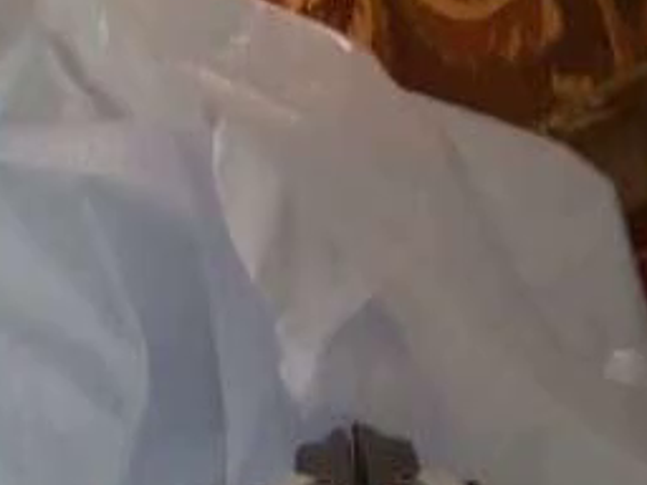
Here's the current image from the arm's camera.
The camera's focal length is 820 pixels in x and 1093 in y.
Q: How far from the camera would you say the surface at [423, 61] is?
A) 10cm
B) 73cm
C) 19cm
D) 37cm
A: B
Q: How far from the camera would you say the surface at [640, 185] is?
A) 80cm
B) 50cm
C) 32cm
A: A
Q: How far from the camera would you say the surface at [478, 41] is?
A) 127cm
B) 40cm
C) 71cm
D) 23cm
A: C
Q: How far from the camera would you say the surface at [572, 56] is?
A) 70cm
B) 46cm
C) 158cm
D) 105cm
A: A
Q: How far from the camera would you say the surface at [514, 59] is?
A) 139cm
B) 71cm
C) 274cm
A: B
